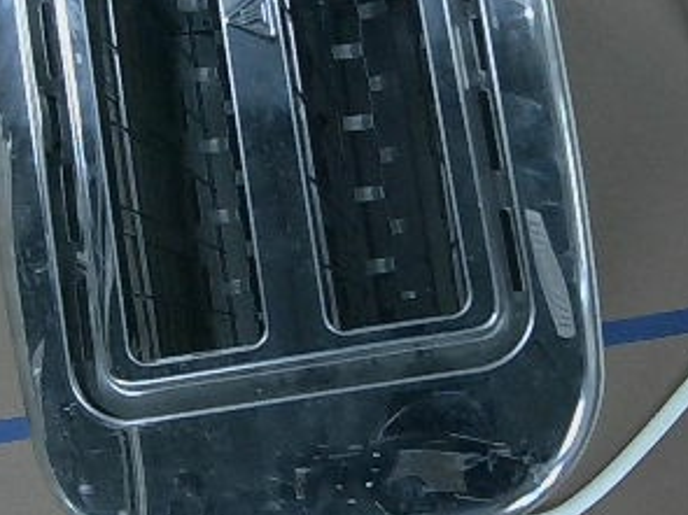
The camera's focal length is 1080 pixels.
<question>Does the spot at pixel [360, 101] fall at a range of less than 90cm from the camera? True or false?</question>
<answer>True</answer>
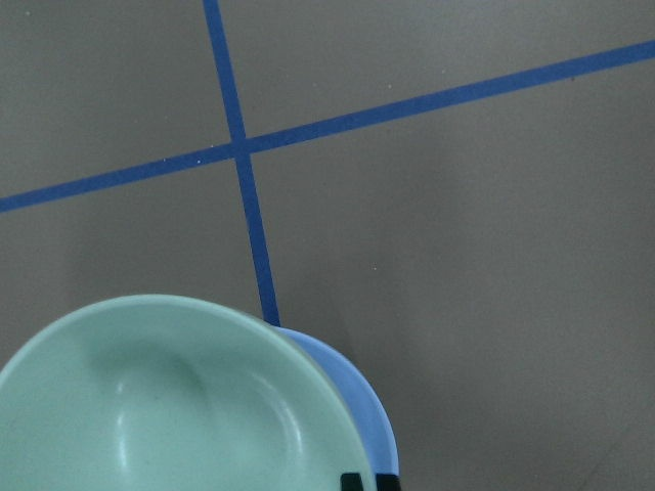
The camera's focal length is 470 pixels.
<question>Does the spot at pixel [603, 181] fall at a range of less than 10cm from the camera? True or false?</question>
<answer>False</answer>
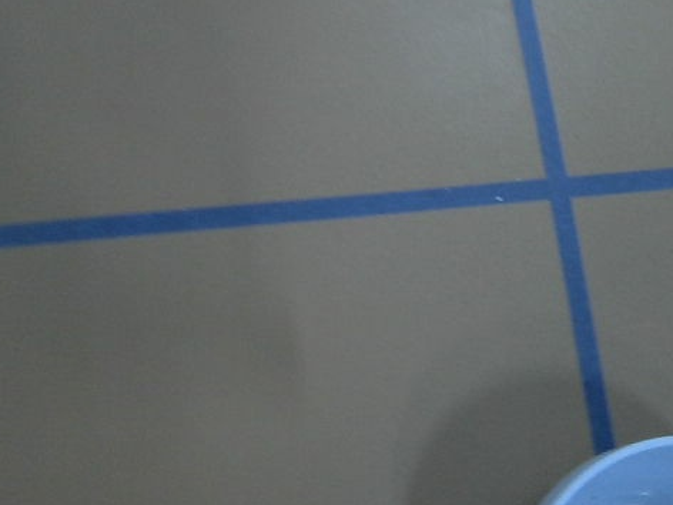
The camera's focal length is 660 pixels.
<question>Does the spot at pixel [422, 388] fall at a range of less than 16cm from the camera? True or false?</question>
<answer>False</answer>
